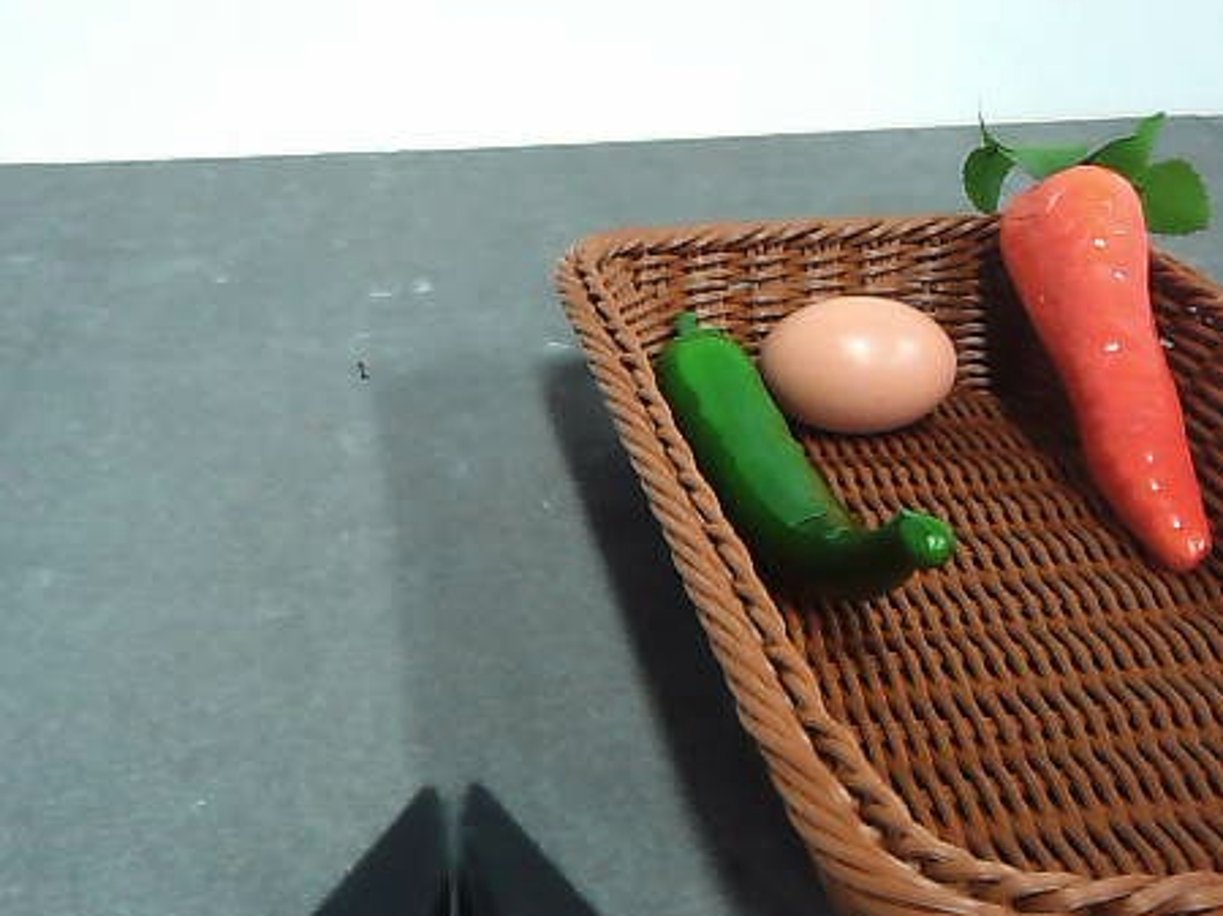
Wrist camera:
object width the pinkish-brown egg near (x=860, y=365): 58 millimeters
measured depth of the pinkish-brown egg near (x=860, y=365): 378 millimeters
distance from camera to the green chili pepper near (x=811, y=547): 308 millimeters
